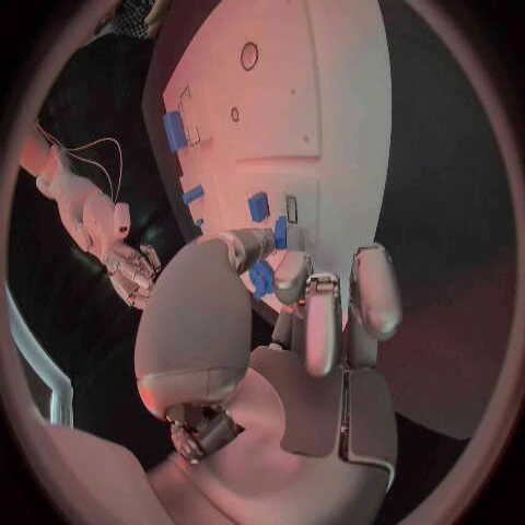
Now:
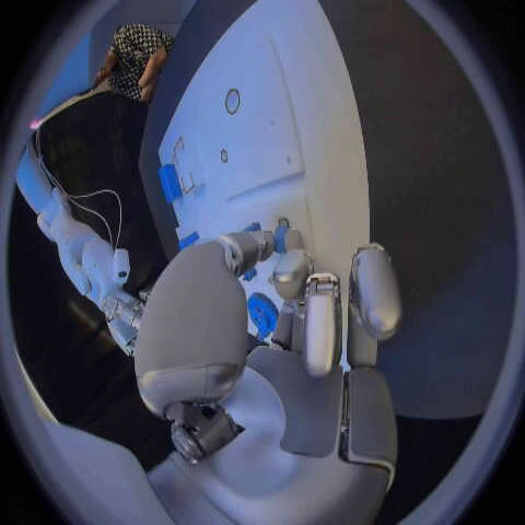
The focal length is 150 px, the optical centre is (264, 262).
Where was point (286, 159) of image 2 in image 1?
[303, 136]
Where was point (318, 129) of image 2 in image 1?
[345, 115]
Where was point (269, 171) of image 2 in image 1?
[283, 144]
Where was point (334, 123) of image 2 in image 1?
[363, 114]
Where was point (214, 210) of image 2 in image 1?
[221, 168]
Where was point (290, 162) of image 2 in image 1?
[307, 141]
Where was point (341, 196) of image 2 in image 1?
[356, 193]
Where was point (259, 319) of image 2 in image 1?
[257, 281]
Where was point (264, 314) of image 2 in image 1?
[262, 276]
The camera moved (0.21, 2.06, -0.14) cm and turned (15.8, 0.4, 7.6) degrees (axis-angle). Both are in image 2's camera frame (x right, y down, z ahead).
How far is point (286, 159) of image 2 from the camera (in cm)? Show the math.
In image 1: (303, 136)
Lens distortion: too large to triangulate
Depth ≈ 11.8 cm
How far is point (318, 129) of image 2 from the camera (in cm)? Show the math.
In image 1: (345, 115)
Lens distortion: too large to triangulate
Depth ≈ 9.7 cm
